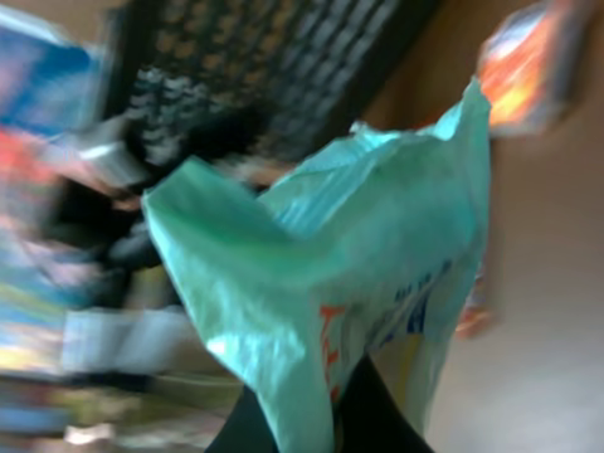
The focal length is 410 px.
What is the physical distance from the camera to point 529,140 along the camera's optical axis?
28.7cm

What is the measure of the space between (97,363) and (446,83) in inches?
20.53

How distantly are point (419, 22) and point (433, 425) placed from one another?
0.378 metres

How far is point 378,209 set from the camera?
3.20 inches

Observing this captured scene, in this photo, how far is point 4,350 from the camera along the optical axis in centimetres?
152.6

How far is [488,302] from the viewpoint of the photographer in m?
0.286

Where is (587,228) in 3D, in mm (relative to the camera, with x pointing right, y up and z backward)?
(169, -1, -240)

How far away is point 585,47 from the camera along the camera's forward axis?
0.265m

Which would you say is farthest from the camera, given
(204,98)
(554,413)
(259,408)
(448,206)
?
(204,98)

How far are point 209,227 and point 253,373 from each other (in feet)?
0.085

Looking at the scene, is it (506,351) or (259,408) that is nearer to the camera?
(259,408)

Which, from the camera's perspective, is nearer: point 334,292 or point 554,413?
point 334,292

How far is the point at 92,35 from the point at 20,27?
0.129 m

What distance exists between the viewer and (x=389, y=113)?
443mm

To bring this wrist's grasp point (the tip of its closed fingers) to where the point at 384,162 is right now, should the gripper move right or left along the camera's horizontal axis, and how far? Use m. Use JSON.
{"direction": "right", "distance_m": 0.018}

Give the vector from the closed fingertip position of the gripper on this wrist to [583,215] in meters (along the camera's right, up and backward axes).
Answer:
(0.169, 0.041, -0.148)

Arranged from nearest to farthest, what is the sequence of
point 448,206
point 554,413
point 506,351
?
point 448,206, point 554,413, point 506,351

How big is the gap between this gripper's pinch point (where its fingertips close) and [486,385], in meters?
0.229

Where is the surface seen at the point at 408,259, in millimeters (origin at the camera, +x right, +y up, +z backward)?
(22, -7, -84)

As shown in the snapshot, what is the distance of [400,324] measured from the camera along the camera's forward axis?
3.56 inches

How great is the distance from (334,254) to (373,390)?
2.4 cm

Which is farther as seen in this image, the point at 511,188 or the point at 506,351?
the point at 511,188

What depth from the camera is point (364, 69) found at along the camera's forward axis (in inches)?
17.34

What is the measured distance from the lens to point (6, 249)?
1.171 meters

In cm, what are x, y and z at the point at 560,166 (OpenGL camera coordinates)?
(16.7, 3.9, -26.2)

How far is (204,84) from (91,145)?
14.0 centimetres

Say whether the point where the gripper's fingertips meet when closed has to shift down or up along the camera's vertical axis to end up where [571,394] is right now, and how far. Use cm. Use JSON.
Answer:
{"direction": "down", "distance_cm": 6.0}
